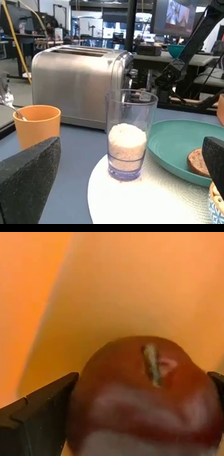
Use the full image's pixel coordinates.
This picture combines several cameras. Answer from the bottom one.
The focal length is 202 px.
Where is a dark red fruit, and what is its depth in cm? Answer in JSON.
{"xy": [146, 397], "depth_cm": 7.2}
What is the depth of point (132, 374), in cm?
7.6
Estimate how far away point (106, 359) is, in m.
0.084
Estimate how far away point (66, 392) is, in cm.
8.6
